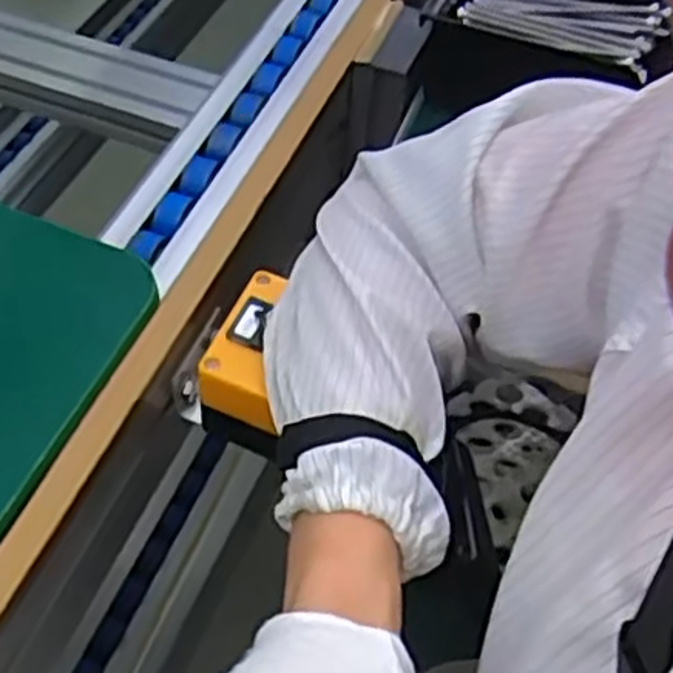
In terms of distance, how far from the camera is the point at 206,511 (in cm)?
88.5

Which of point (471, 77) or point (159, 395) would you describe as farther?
point (471, 77)

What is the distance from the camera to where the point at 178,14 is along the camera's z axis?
1389 millimetres

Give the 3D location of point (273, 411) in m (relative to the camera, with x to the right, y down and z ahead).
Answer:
(-0.033, 0.038, 0.475)

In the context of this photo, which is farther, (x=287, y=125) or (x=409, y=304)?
(x=287, y=125)

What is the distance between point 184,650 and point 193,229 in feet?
1.446

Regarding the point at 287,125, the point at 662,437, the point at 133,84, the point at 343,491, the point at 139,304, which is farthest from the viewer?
the point at 133,84

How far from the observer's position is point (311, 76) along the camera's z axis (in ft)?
2.244

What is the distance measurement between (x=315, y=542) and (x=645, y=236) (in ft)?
0.580

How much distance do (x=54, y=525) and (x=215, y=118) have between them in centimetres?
34.2

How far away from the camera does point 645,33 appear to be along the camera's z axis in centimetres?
66.3

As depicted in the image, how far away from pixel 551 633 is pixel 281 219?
0.471 meters

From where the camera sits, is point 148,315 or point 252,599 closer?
point 148,315

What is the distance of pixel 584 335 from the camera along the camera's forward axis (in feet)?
1.359

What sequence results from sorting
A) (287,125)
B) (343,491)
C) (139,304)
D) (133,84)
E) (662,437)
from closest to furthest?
1. (662,437)
2. (343,491)
3. (139,304)
4. (287,125)
5. (133,84)

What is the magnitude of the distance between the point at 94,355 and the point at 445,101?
1.142ft

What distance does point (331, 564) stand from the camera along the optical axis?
377 mm

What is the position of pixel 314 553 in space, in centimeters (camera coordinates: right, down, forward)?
(-1.0, 8.8, 38.3)

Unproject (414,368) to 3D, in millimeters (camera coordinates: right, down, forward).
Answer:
(36, 14, 443)

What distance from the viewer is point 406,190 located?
469 millimetres

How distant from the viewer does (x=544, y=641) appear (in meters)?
0.342

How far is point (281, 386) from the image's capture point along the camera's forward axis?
467 mm

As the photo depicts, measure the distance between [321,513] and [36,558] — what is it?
15.7 centimetres
